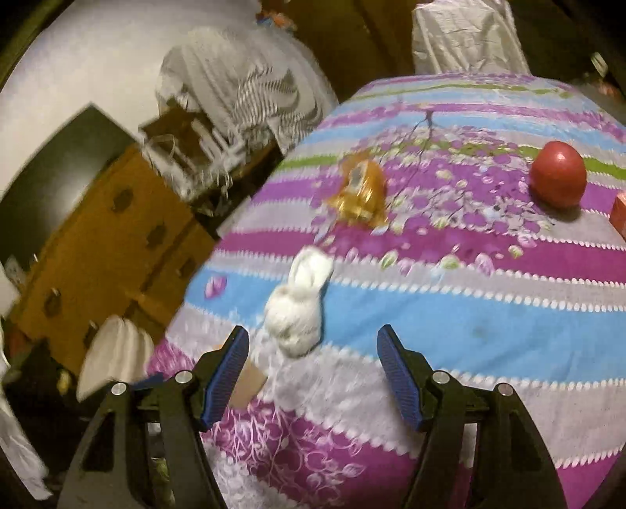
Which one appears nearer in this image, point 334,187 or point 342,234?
point 342,234

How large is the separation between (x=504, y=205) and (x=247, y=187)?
0.997 m

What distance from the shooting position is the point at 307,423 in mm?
139

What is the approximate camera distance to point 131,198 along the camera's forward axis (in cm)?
64.5

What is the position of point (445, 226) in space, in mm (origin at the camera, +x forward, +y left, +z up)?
(198, -124, 38)

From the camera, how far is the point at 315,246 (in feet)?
0.854

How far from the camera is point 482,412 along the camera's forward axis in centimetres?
5.8

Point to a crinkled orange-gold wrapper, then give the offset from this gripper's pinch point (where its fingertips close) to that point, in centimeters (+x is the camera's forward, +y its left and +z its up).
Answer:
(360, 192), offset (10.3, -4.7, 11.3)

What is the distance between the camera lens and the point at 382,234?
228 millimetres

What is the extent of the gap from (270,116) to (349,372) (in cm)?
125.9

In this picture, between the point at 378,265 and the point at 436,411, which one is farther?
the point at 378,265

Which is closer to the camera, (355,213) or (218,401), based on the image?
(218,401)

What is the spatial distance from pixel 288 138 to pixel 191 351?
1116 mm

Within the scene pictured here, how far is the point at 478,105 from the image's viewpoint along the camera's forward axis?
343 millimetres

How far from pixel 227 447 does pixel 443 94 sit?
0.785m

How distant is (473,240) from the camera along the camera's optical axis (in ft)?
0.578

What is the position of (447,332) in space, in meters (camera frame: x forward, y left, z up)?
(0.141, -0.091, -0.044)

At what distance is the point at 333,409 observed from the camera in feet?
0.461

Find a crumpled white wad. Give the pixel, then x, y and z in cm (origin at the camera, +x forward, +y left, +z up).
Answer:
[298, 309], at (16.8, 1.0, -2.9)
